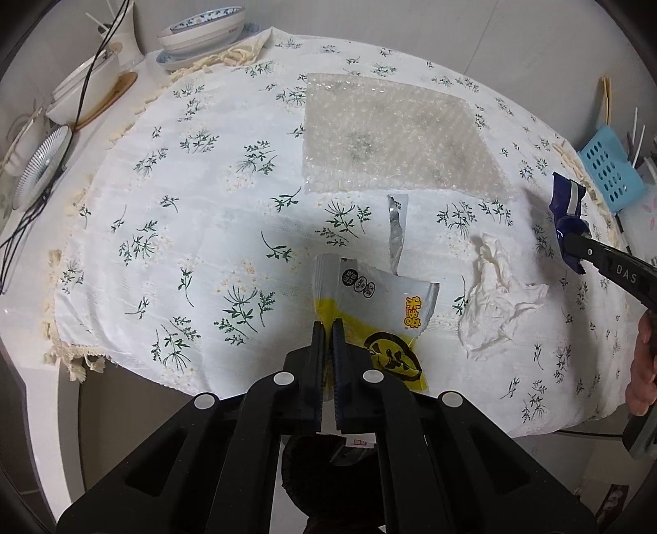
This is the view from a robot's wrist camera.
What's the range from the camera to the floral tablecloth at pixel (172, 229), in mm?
The distance between the lens and the floral tablecloth at pixel (172, 229) is 182 mm.

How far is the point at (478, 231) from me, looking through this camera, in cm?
In camera coordinates, the point at (478, 231) has a depth of 20.0 cm.

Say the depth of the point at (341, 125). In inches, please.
The z-distance from the camera to the point at (341, 125) is 9.0 in.

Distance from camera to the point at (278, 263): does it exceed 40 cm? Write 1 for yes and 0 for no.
0

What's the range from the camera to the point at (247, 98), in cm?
The estimated depth of the point at (247, 98) from the camera is 23.9 cm.

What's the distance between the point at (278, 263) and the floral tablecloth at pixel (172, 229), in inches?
The Euclidean distance from the point at (278, 263) to the floral tablecloth at pixel (172, 229) measures 3.9 in.

